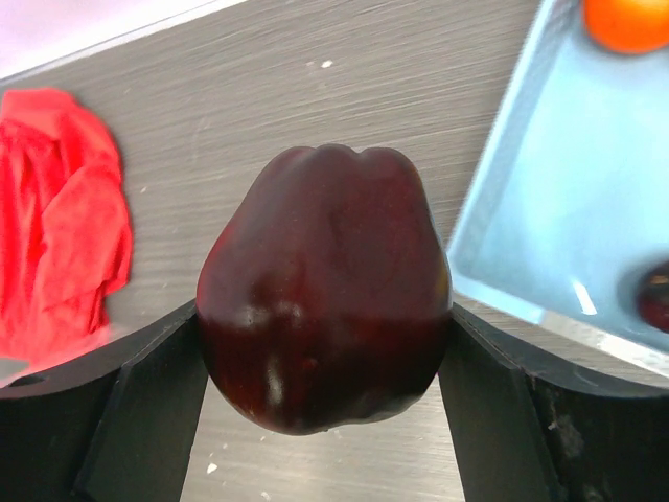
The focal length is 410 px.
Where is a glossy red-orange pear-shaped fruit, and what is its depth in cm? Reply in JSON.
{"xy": [324, 287], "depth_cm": 10.1}
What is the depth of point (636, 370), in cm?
28.2
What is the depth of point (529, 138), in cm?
32.5
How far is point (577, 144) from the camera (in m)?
0.312
